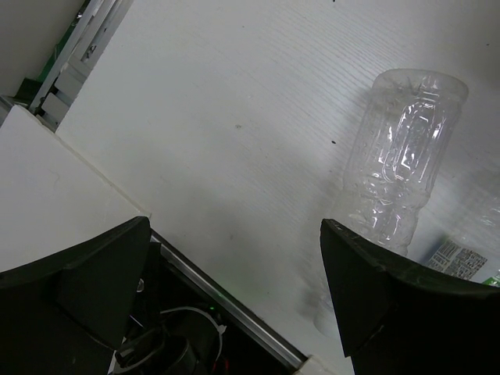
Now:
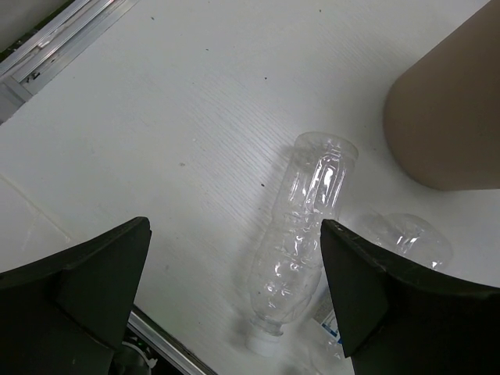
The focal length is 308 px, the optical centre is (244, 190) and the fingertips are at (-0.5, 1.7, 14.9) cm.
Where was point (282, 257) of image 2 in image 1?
[360, 226]
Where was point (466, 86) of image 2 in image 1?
out of view
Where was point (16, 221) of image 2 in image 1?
[94, 195]
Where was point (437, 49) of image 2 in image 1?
out of view
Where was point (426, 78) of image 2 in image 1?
out of view
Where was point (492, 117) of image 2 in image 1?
out of view
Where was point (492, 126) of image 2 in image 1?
out of view
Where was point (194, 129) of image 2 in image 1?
[248, 83]
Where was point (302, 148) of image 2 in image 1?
[384, 90]
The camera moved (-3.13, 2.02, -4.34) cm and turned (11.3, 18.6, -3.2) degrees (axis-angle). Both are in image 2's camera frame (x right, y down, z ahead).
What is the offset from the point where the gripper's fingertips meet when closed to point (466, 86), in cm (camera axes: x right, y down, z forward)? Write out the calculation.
Same point in image 1: out of view, so can't triangulate
Depth by eye ≈ 23.2 cm
Right of the camera ≈ 17.0 cm
Down from the camera ≈ -8.0 cm
Offset = (right, down, depth) - fingertips = (17.0, -8.0, 23.2) - (-0.5, 1.7, 14.9) = (17.5, -9.7, 8.3) cm
Between the fingers? no
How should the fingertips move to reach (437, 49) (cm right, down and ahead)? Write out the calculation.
Same point in image 1: out of view, so can't triangulate
Depth by eye ≈ 27.5 cm
Right of the camera ≈ 17.6 cm
Down from the camera ≈ -12.8 cm
Offset = (right, down, depth) - fingertips = (17.6, -12.8, 27.5) - (-0.5, 1.7, 14.9) = (18.1, -14.5, 12.6) cm
Between the fingers? no
